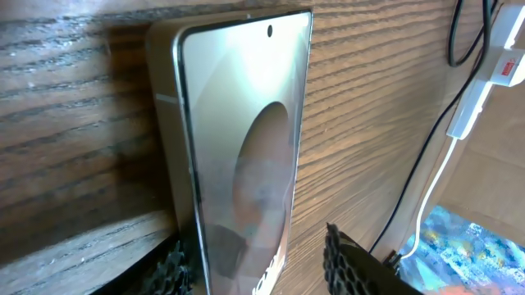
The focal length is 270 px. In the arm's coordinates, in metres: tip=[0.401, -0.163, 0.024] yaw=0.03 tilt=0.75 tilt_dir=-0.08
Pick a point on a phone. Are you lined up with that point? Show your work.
Phone: pixel (228, 57)
Going straight down, the gripper lands at: (243, 226)
Error right in the picture ≈ -0.002 m
Error up in the picture ≈ 0.063 m
Picture right, in the arm's axes = (cos(yaw), sin(yaw)) = (cos(0.03), sin(0.03)) = (1.000, 0.030)
Picture up, in the arm's axes = (-sin(yaw), cos(yaw)) = (-0.030, 1.000)
Move = error right × picture right + error up × picture up = -0.002 × (1.000, 0.030) + 0.063 × (-0.030, 1.000) = (-0.004, 0.063) m
Goal = tip + move = (0.401, -0.163) + (-0.004, 0.063) = (0.397, -0.100) m
Distance to move = √((-0.004)² + 0.063²) = 0.063 m
Lined up (within 0.02 m)? 0.063 ≥ 0.02, so no
